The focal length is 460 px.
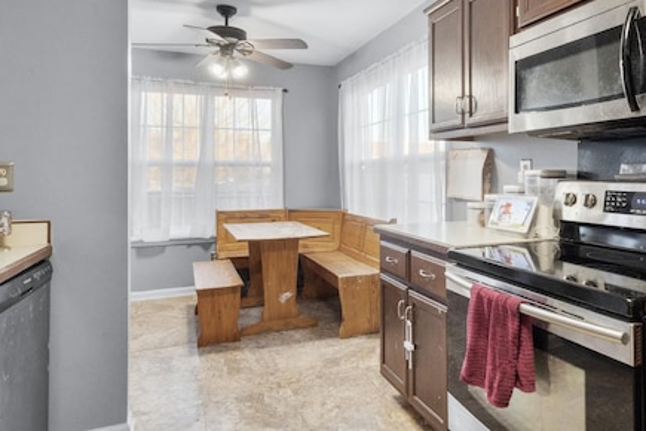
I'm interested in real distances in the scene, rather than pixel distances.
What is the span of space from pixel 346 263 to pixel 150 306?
6.25 ft

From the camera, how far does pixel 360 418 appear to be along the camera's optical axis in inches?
93.7

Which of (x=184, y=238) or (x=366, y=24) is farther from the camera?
(x=184, y=238)

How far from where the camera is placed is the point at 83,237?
7.22ft

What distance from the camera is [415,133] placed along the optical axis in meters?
3.50

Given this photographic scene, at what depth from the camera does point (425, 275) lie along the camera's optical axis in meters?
2.01

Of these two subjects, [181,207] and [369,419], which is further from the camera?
[181,207]

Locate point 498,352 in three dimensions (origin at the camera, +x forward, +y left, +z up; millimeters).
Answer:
(1379, -530, -410)

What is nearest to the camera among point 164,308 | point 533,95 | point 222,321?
point 533,95

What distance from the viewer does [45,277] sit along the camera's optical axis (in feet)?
6.71

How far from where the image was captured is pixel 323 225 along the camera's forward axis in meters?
4.81

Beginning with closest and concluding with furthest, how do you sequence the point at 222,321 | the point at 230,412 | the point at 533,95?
the point at 533,95
the point at 230,412
the point at 222,321

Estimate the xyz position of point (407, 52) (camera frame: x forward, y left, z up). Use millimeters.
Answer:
(3472, -669, 1279)

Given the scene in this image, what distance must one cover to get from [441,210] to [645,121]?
1.81 m

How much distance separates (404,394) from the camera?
90.1 inches

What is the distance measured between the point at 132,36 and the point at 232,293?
98.4 inches

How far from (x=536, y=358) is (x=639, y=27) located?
104 centimetres

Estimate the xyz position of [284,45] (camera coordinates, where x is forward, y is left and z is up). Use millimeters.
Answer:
(3365, 281, 1271)

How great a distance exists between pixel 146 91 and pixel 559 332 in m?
4.40

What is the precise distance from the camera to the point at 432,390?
6.74 ft

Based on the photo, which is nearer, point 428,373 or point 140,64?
point 428,373

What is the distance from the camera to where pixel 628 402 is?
104 cm

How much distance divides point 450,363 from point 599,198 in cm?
84
